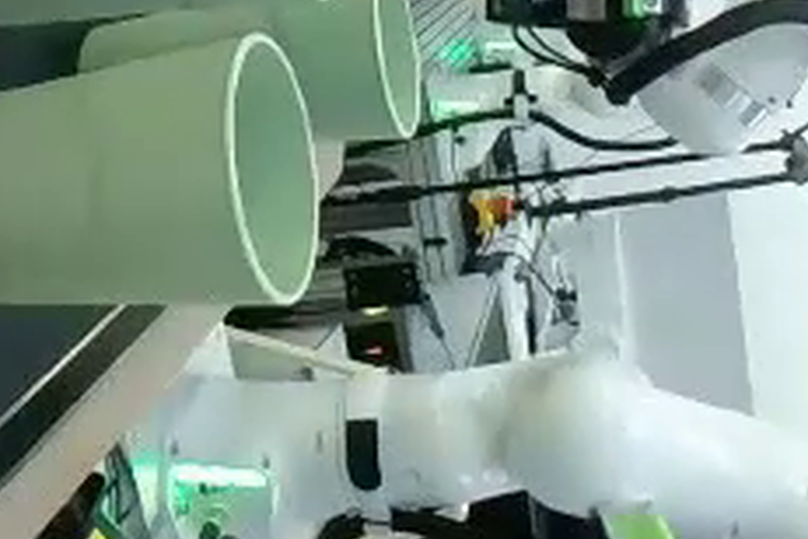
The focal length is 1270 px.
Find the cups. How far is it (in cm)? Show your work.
Position in the image: (82, 173)
Opposite edges: (46, 83), (91, 306)
Size in pixels = √((91 − 46)² + (306 − 83)²) = 227 px
Actual size ≈ 7.1 cm
Distance from the camera = focal length × actual size ÷ size in pixels = 1270 × 7.1 ÷ 227 = 39.7 cm
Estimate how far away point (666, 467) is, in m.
0.857
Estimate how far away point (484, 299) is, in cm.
269.8
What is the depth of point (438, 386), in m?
0.953
